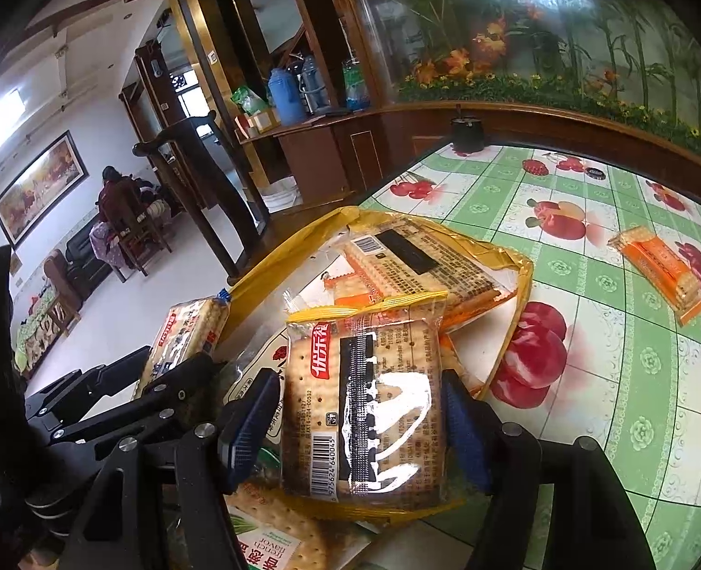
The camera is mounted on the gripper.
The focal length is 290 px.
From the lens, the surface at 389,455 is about 0.09 m away.
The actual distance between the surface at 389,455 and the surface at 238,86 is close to 2.09 m.
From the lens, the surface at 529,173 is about 0.33 m away.
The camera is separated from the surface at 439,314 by 0.12 m.
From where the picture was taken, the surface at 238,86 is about 1.46 m away.
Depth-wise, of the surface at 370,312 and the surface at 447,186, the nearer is the surface at 370,312.
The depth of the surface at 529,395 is 0.14 m.
